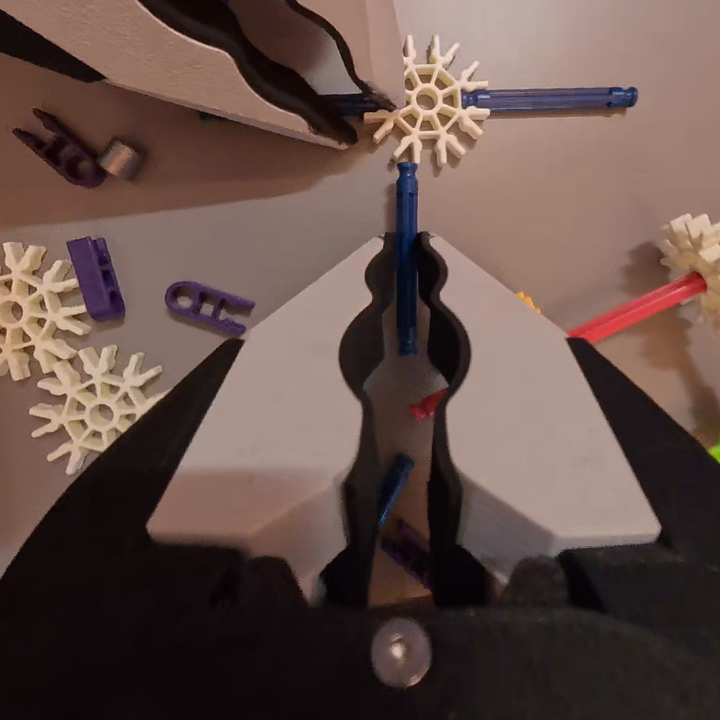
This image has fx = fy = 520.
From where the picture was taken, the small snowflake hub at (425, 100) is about 14.7 centimeters away.
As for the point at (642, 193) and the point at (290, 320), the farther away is the point at (642, 193).
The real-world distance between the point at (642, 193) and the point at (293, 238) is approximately 11.1 centimeters.
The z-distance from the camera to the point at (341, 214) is 15.5 centimeters.
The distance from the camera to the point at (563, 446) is 7.5 centimeters.
